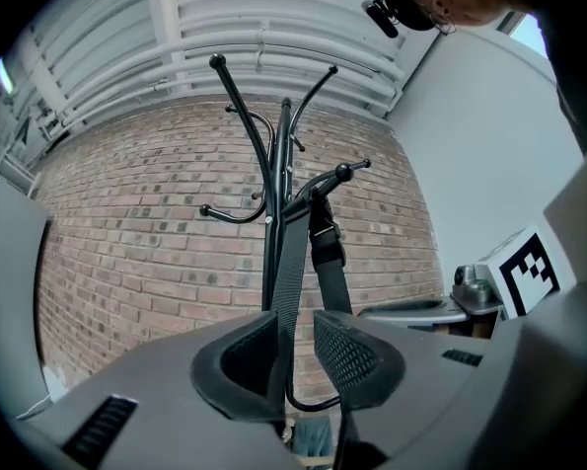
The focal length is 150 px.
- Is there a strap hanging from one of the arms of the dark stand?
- Yes, a black strap.
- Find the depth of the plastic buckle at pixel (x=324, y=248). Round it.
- about 0.18 meters
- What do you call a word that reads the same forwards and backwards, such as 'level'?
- A palindrome
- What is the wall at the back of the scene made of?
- Brick
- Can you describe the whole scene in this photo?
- A dark coat rack with curved, ball-tipped arms stands in a room, with a black strap hanging from it. Behind it is a brick wall beneath a white ceiling with exposed pipes. The gripper's two dark fingers reach in from below, and a black-and-white square marker can be seen on the right.
